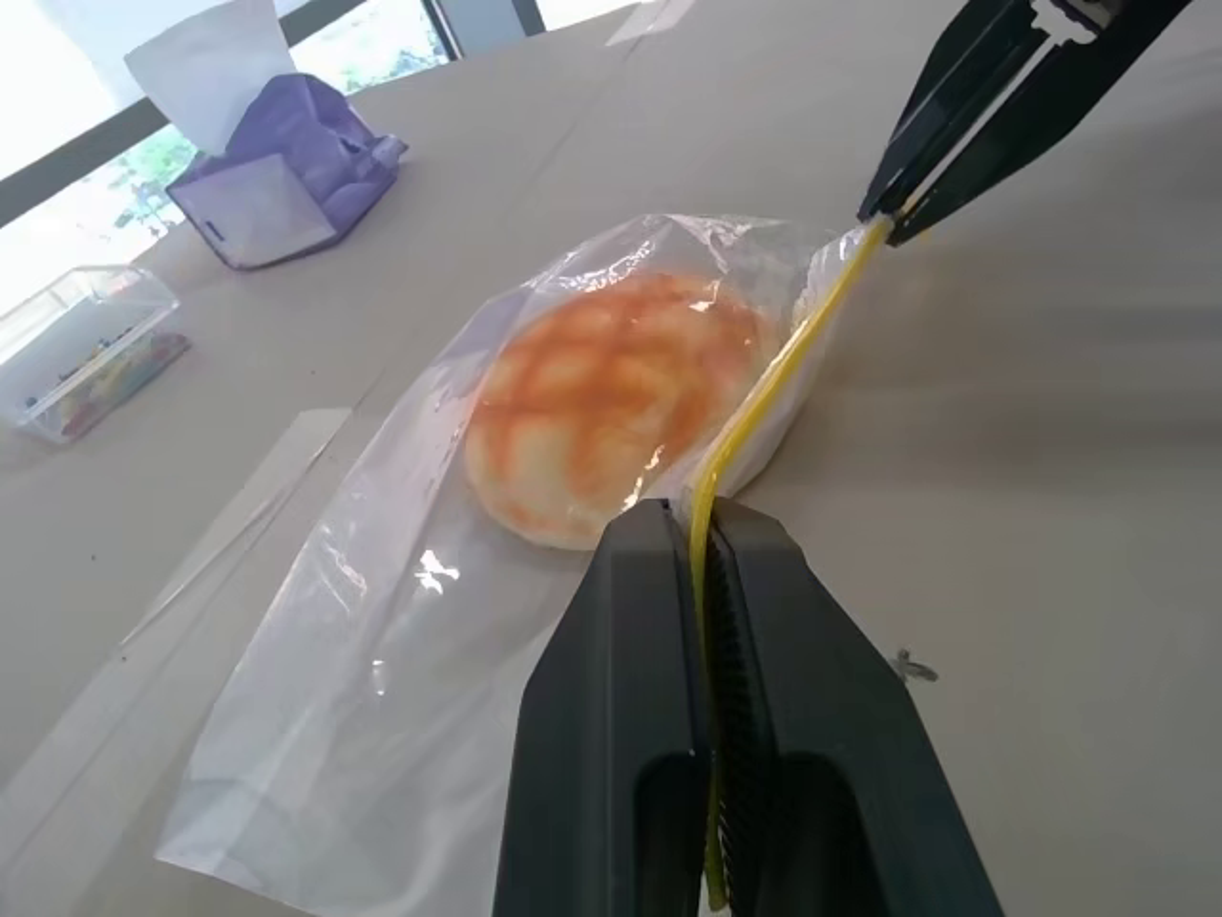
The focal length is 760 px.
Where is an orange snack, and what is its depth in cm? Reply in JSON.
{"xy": [631, 373], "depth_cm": 18.9}
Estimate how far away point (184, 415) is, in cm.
36.1
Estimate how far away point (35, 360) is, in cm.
42.1
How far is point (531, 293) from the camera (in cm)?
26.1
